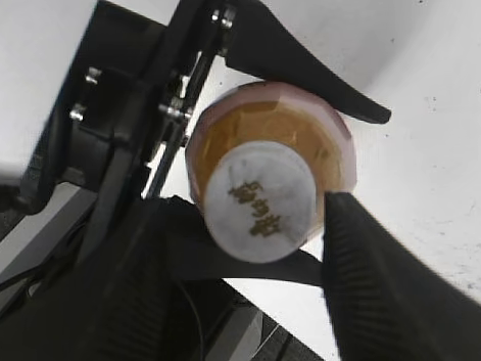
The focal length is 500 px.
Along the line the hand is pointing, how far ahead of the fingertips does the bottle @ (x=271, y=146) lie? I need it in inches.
0.5
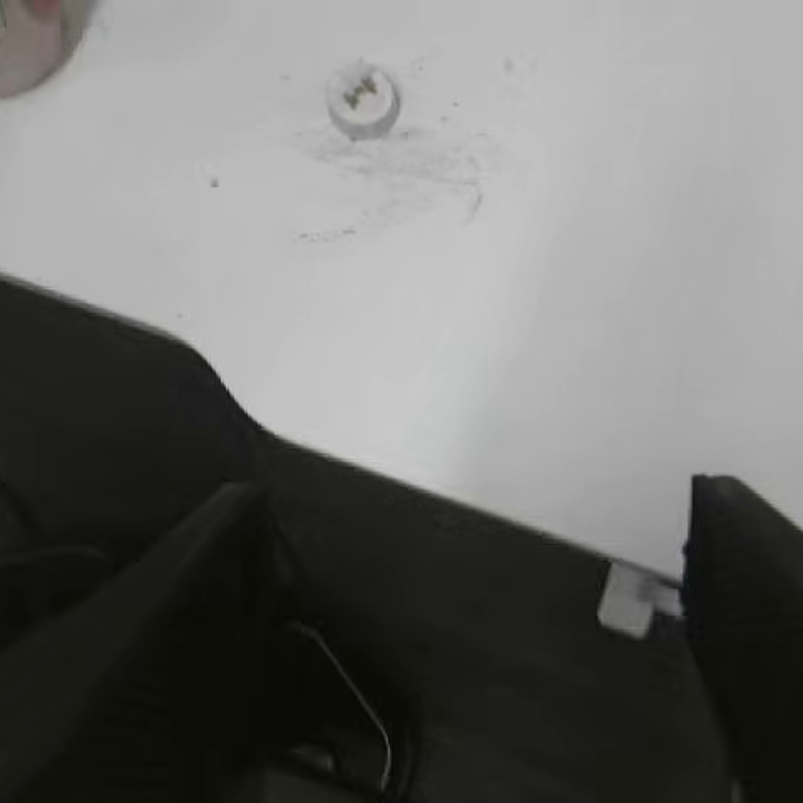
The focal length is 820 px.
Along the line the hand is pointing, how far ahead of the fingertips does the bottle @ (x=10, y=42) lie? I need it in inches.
10.3
